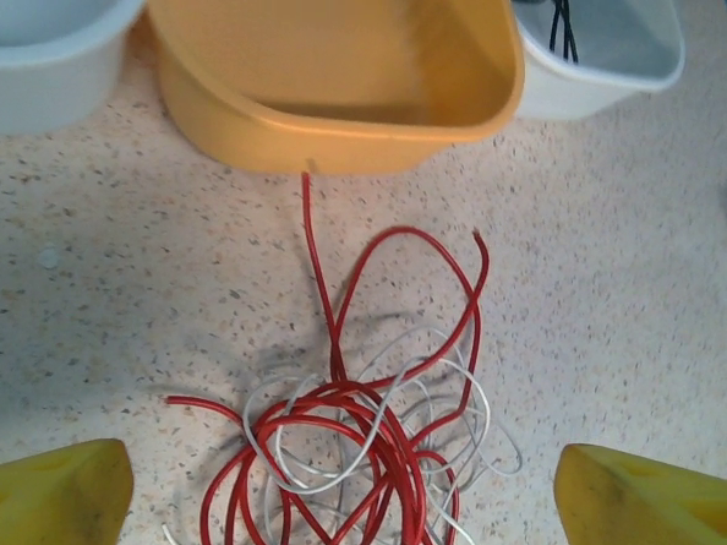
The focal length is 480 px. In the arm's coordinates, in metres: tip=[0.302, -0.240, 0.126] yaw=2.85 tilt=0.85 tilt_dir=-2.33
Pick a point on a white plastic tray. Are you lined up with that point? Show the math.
White plastic tray: pixel (32, 66)
Spot straight below the gripper: (215, 443)
Offset right in the image ≈ -0.072 m
Offset up in the image ≈ 0.101 m
Image right, in the arm's axes = (cos(yaw), sin(yaw)) = (cos(2.85), sin(2.85)) = (-0.958, 0.287)
Image up, in the arm's axes = (-sin(yaw), cos(yaw)) = (-0.287, -0.958)
Move = offset right × image right + offset up × image up = -0.072 × (-0.958, 0.287) + 0.101 × (-0.287, -0.958) = (0.040, -0.117) m
Goal = tip + move = (0.302, -0.240) + (0.040, -0.117) = (0.342, -0.357) m
Length of the move = √(0.040² + (-0.117)²) = 0.124 m
Lined up (within 0.02 m)? 0.124 ≥ 0.02, so no
